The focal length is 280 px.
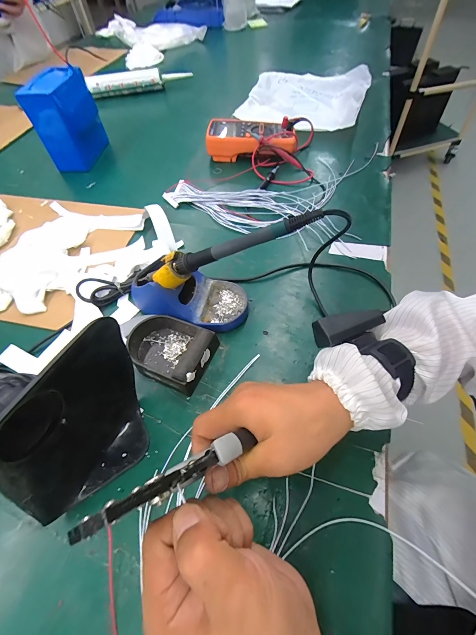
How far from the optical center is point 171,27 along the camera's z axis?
100.1 cm

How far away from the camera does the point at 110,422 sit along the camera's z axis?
31.0 centimetres

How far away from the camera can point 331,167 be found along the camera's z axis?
0.571m

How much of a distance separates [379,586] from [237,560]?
0.580 feet

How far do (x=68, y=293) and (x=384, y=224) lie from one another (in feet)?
1.666

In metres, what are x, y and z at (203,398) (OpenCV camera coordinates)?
(-0.040, 0.094, 0.329)

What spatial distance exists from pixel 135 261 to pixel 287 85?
2.066ft

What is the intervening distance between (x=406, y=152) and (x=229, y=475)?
1935mm

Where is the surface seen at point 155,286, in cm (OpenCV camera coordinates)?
(-10.0, -3.8, 34.3)

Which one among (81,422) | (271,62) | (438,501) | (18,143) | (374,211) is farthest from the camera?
(271,62)

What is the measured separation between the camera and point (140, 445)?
1.001ft

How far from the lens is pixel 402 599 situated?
1.091ft

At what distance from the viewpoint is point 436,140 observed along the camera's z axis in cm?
156.9

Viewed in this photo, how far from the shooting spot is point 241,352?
360 mm

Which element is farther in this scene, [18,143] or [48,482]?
[18,143]

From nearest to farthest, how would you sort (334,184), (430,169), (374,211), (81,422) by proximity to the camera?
(81,422) < (374,211) < (334,184) < (430,169)

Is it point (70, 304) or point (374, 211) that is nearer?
point (70, 304)

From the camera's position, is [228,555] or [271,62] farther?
[271,62]

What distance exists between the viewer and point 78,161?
1.940 ft

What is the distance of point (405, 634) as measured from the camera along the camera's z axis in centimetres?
31.7

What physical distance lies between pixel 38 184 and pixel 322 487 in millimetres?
769

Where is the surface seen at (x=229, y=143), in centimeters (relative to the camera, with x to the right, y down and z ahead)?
(-1.7, -34.7, 56.7)

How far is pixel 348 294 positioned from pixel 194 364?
0.768 feet
